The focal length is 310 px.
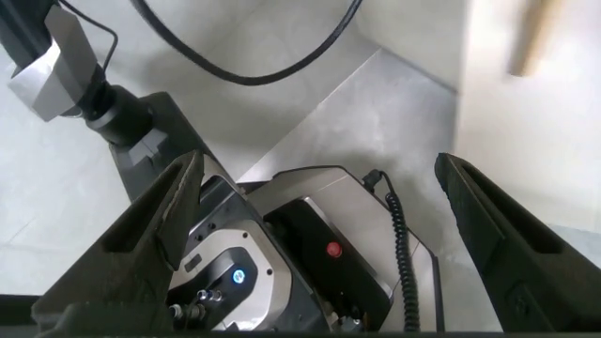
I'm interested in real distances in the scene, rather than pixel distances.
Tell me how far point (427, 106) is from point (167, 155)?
26.79 inches

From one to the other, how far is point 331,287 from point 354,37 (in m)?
0.697

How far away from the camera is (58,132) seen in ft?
1.857

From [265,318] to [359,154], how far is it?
600 mm

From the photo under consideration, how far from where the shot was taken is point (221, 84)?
74.2 centimetres

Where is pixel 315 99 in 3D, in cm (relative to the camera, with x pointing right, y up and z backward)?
(4.9, 21.2, -96.1)

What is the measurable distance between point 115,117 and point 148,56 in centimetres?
22.8

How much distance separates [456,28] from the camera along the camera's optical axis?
1.994 feet

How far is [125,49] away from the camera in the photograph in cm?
57.6

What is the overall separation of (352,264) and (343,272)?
2.3 cm

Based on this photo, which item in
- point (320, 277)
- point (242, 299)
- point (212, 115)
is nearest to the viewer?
point (242, 299)

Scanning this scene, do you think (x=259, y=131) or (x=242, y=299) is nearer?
(x=242, y=299)

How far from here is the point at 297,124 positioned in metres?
0.987

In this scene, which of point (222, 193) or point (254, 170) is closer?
point (222, 193)

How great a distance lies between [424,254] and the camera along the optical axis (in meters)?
0.499

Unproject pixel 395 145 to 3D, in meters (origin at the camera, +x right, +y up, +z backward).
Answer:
(0.261, 0.062, -0.842)

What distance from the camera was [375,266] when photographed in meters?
0.518

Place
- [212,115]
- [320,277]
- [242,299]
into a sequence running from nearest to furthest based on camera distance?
1. [242,299]
2. [320,277]
3. [212,115]

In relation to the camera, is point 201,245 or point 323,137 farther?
point 323,137

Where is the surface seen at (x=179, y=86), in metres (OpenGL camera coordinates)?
(-0.268, 0.181, -0.683)

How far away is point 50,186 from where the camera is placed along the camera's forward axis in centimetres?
61.0

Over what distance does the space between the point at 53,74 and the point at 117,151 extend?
0.543 ft

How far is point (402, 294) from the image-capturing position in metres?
0.486
